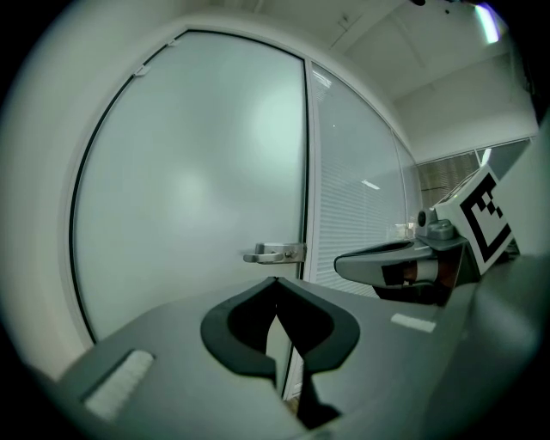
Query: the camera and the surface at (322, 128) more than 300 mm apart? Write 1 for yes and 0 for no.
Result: 1
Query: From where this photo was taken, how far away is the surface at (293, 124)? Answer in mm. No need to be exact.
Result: 458 mm
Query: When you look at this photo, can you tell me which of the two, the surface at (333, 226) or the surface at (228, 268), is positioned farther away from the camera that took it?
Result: the surface at (333, 226)
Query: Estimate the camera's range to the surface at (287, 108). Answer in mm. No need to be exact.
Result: 453 mm
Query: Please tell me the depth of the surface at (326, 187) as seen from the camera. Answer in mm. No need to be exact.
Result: 491 mm
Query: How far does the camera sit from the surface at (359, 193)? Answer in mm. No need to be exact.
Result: 588 mm
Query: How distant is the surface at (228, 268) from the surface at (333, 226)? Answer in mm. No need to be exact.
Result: 412 mm
